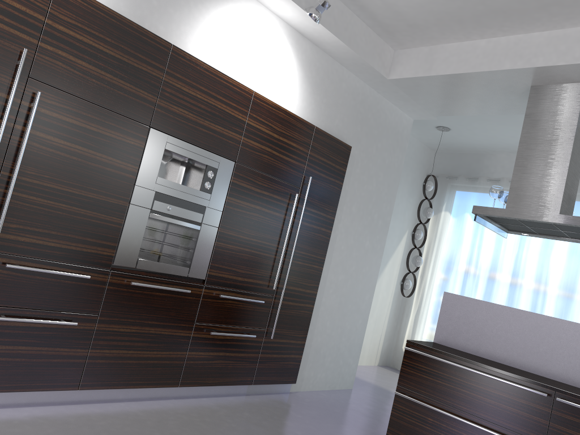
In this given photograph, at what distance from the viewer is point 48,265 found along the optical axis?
304cm

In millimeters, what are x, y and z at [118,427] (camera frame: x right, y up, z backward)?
(-1053, -1293, -3086)

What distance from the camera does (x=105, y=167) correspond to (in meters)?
3.22

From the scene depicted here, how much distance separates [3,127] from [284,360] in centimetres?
308

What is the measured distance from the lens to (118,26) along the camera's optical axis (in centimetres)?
317

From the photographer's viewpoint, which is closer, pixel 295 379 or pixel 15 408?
pixel 15 408

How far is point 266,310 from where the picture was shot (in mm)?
4442

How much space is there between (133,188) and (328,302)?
8.32 ft

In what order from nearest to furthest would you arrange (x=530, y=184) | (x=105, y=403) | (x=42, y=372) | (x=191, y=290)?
(x=42, y=372) < (x=105, y=403) < (x=191, y=290) < (x=530, y=184)

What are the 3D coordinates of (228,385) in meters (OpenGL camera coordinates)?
(-0.52, -1.41, -4.22)

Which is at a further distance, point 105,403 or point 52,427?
point 105,403

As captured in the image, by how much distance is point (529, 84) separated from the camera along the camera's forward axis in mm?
4325

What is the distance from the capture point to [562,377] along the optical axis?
144 inches

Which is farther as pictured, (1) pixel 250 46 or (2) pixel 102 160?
(1) pixel 250 46

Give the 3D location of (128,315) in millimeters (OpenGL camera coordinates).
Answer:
(-1115, -674, -3464)

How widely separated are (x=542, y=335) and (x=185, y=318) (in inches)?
107

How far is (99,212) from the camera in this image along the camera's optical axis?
3.23 metres

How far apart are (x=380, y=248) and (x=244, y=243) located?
7.03 feet

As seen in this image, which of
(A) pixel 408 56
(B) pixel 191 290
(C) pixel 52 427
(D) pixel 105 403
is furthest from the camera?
(A) pixel 408 56

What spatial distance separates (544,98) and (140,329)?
374 centimetres

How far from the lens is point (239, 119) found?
13.0ft

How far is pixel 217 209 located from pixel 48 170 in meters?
1.30

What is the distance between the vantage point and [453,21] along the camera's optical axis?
165 inches
